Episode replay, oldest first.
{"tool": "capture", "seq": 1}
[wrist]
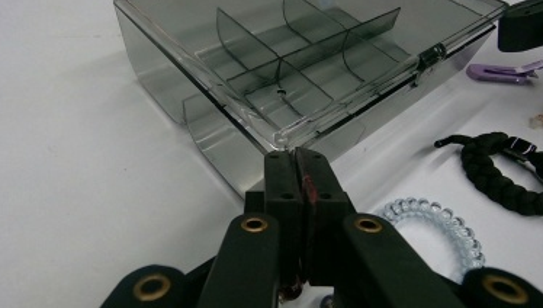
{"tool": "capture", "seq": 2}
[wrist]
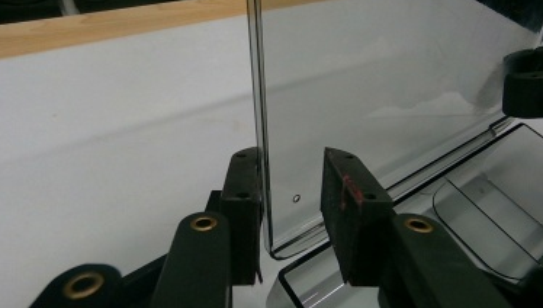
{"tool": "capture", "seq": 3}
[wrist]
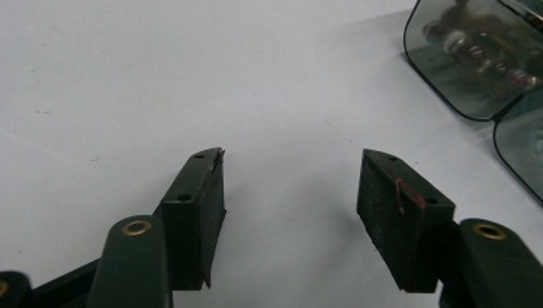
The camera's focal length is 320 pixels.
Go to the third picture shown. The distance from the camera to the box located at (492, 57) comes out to 0.12 meters.
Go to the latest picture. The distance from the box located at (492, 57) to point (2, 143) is 0.19 meters.
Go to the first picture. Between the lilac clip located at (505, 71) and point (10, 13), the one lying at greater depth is the lilac clip located at (505, 71).
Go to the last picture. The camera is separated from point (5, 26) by 0.14 meters.
